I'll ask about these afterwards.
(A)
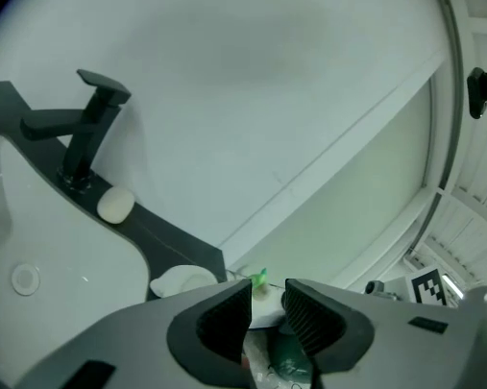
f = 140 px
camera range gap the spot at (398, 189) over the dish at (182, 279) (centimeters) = 68.5
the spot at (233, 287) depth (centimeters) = 8.9
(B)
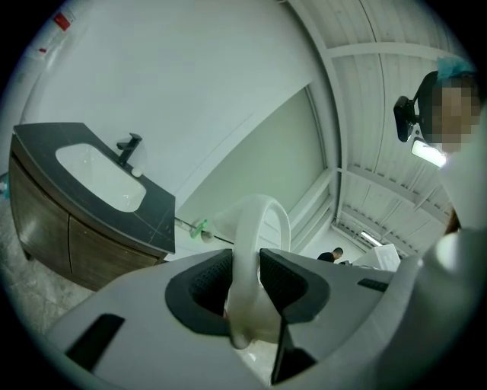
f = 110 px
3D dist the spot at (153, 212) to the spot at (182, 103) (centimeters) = 60.6
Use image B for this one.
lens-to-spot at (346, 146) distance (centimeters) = 135.0
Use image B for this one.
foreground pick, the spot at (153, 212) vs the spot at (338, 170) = spot at (153, 212)
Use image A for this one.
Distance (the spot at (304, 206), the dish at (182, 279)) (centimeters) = 59.8
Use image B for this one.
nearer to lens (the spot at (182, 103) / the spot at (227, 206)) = spot at (182, 103)
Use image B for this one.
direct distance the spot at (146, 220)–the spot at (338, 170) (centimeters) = 278.3
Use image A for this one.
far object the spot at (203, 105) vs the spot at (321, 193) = spot at (321, 193)
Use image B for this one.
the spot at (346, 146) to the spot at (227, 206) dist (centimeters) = 195.3
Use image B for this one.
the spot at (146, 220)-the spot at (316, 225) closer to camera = spot at (146, 220)
